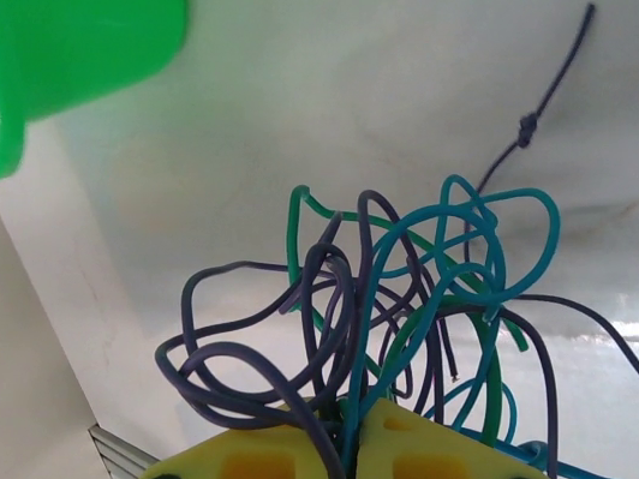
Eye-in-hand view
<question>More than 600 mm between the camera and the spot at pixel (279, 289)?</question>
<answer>no</answer>
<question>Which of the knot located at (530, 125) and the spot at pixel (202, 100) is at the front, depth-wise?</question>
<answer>the knot located at (530, 125)</answer>
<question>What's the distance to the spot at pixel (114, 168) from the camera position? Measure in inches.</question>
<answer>13.0 in</answer>
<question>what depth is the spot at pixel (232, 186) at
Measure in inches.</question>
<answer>9.7 in</answer>
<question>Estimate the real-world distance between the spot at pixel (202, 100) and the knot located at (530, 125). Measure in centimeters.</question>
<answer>16.1 cm</answer>
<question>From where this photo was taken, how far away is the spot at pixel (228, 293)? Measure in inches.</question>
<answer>11.3 in</answer>
